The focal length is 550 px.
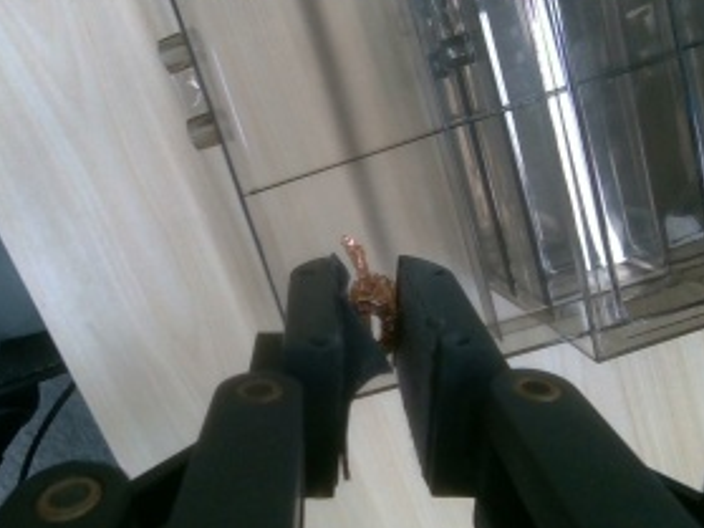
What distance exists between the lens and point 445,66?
24.9 cm

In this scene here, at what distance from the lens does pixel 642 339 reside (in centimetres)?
17.1

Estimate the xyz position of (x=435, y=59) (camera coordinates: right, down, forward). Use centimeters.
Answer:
(3.7, -9.2, 24.8)

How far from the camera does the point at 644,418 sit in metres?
0.297

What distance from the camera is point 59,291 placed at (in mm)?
254

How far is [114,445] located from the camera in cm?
27.3

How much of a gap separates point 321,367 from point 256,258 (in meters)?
0.189

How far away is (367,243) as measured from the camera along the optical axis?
0.867 ft

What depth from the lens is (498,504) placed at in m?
0.072

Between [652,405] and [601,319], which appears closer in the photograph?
[601,319]

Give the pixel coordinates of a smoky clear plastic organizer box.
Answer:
(591, 150)

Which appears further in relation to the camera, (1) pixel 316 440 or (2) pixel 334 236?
(2) pixel 334 236

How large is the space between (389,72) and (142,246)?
5.51 inches

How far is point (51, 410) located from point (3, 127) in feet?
2.590

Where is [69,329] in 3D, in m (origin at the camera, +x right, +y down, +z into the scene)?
(-0.138, 0.032, 0.259)

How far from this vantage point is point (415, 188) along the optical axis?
26.0 centimetres

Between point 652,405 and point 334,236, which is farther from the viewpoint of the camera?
point 652,405

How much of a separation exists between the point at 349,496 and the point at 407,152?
0.180 m
